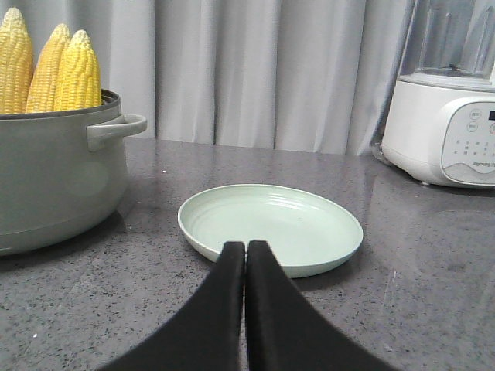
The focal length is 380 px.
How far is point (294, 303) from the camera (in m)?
0.082
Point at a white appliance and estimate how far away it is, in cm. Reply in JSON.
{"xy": [438, 134], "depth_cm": 61.2}
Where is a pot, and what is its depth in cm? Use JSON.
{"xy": [64, 166], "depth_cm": 34.4}
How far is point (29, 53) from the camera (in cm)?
46.6
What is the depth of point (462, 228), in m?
0.513
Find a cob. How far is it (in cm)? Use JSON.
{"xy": [43, 84], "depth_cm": 44.9}
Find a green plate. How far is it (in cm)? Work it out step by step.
Position in the image: (312, 233)
Edge pixels: (179, 209), (358, 246)
Size in the image = √((358 - 179)² + (246 - 209)²) = 183 px
Real size ≈ 19.4 cm
Distance = focal length × real size / size in the image = 380 × 19.4 / 183 = 40.3 cm
